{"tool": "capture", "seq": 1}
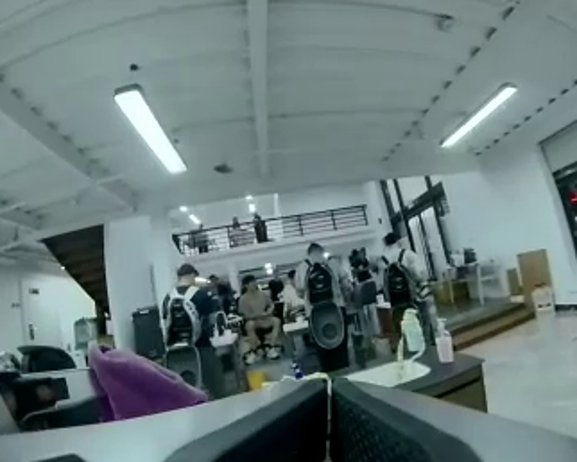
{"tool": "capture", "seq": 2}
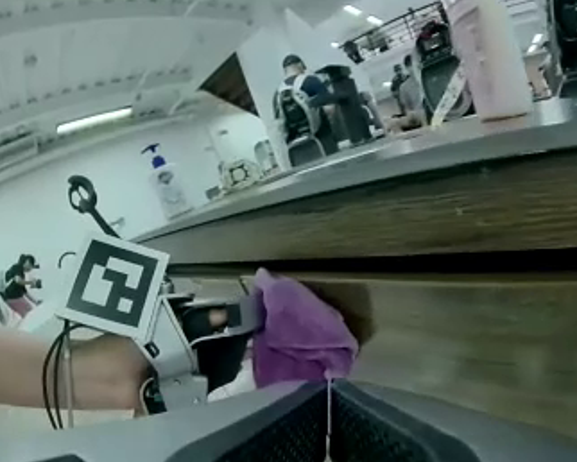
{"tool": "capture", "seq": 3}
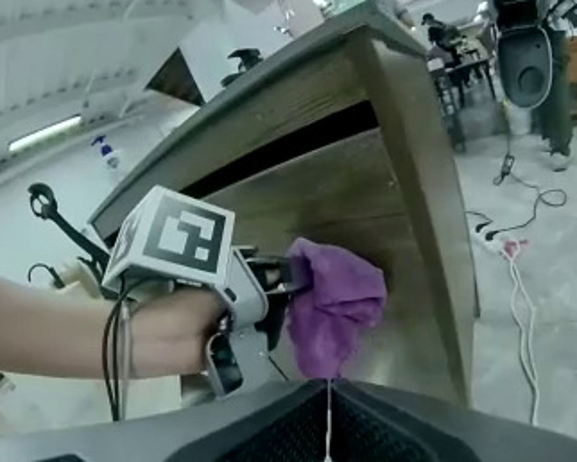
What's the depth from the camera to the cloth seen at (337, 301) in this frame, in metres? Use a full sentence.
In this image, the depth of the cloth seen at (337, 301) is roughly 0.26 metres.

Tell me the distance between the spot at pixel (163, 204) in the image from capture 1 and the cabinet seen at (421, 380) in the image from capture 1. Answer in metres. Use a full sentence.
The spot at pixel (163, 204) in the image from capture 1 and the cabinet seen at (421, 380) in the image from capture 1 sit about 3.60 metres from each other.

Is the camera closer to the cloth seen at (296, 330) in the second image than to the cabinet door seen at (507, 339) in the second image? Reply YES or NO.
NO

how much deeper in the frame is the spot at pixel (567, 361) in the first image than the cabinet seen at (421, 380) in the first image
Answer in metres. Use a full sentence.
The extra depth of the spot at pixel (567, 361) in the first image over the cabinet seen at (421, 380) in the first image is 0.64 metres.

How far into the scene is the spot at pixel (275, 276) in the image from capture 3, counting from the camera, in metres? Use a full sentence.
The distance between the lens and the spot at pixel (275, 276) in the image from capture 3 is 0.24 metres.

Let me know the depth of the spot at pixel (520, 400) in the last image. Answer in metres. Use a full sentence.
The distance from the camera to the spot at pixel (520, 400) in the last image is 0.41 metres.

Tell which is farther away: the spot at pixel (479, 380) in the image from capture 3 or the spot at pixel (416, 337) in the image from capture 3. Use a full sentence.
Looking at the spot at pixel (479, 380) in the image from capture 3 and the spot at pixel (416, 337) in the image from capture 3, the one further back is the spot at pixel (479, 380) in the image from capture 3.

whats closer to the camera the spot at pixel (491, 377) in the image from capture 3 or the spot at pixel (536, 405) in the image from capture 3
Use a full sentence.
Comparing the spot at pixel (491, 377) in the image from capture 3 and the spot at pixel (536, 405) in the image from capture 3, the smaller distance from the camera belongs to the spot at pixel (536, 405) in the image from capture 3.

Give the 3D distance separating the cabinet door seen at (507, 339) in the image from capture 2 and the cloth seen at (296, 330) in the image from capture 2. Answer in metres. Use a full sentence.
The Euclidean distance from the cabinet door seen at (507, 339) in the image from capture 2 to the cloth seen at (296, 330) in the image from capture 2 measures 0.17 metres.

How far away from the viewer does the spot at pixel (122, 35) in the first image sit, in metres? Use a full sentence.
By my estimate, the spot at pixel (122, 35) in the first image is 1.41 metres from the camera.

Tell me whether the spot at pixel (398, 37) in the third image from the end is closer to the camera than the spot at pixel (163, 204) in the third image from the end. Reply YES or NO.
YES

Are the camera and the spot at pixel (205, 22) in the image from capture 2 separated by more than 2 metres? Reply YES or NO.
YES

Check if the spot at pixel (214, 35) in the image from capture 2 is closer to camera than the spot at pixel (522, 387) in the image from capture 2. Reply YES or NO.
NO

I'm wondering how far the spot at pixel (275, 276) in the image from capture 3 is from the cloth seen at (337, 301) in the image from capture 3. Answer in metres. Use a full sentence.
The actual distance between the cloth seen at (337, 301) in the image from capture 3 and the spot at pixel (275, 276) in the image from capture 3 is close to 0.07 metres.

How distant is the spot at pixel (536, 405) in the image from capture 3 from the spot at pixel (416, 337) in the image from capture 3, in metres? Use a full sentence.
A string stretched from the spot at pixel (416, 337) in the image from capture 3 to the spot at pixel (536, 405) in the image from capture 3 would measure 0.46 metres.

